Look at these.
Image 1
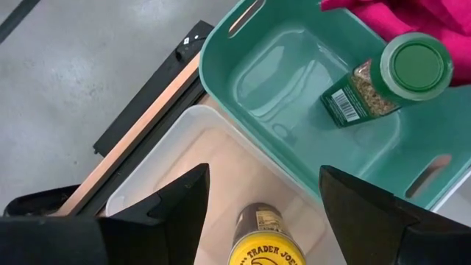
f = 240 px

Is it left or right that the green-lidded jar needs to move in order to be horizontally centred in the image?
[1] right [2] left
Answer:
[2] left
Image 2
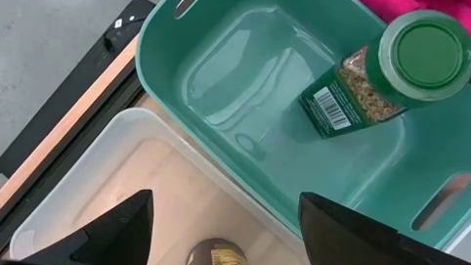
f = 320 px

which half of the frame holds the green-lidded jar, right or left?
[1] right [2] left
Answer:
[1] right
